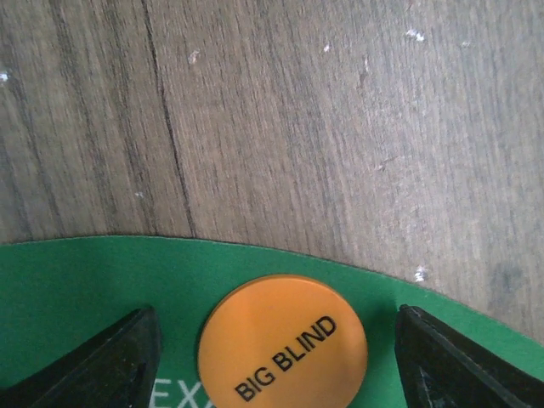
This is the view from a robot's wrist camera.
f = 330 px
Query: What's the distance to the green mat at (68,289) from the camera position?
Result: 9.4 cm
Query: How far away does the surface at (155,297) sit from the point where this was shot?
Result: 9.5 cm
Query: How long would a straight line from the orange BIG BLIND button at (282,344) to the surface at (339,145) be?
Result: 5.9 cm
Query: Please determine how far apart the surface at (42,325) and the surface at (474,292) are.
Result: 12.9 cm
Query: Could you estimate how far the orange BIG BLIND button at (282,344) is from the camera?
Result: 9.5 cm
